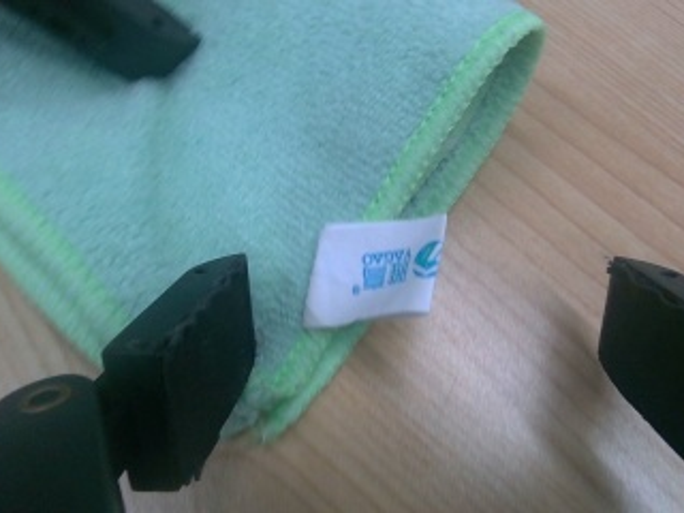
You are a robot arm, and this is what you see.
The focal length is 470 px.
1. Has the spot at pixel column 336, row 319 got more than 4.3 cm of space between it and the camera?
yes
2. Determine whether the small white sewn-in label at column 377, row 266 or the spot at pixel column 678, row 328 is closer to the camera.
The spot at pixel column 678, row 328 is closest.
